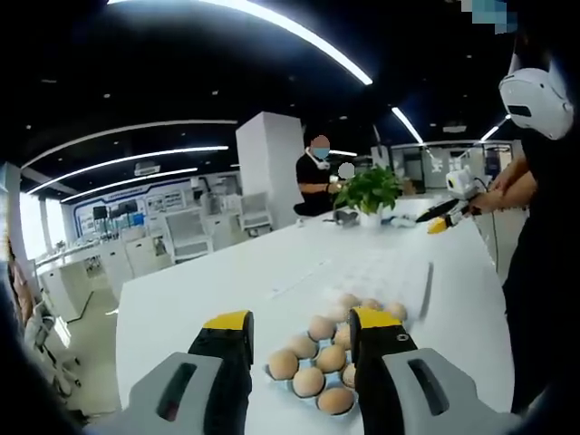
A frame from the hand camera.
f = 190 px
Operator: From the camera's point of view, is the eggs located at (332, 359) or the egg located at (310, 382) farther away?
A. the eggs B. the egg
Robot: A
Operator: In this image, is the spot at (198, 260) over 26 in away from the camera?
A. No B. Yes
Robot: B
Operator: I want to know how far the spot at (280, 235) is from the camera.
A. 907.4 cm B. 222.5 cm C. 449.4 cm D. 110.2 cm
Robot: D
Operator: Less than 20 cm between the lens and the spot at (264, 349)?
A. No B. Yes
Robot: A
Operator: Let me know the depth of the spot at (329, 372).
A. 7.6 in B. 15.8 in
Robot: A
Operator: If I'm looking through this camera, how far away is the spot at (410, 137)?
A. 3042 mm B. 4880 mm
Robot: B
